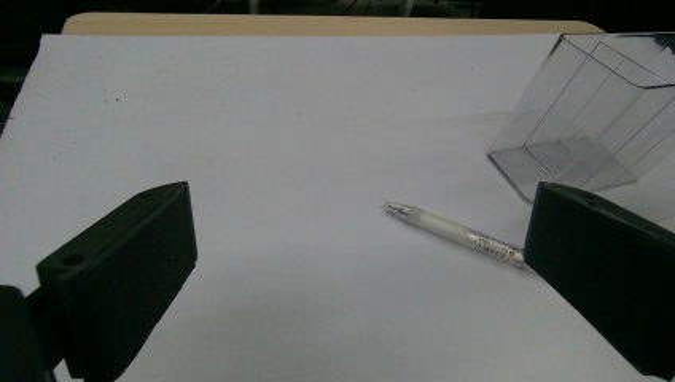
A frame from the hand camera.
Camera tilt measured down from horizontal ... 48°
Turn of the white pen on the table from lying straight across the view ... 22°
